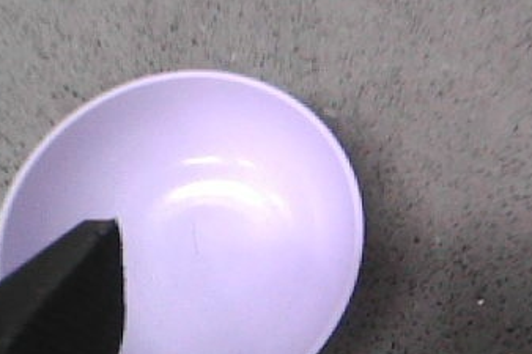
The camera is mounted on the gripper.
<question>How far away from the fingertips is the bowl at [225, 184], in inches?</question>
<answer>9.1</answer>
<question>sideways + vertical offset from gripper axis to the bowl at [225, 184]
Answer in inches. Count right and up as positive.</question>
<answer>(-2.2, -3.7)</answer>
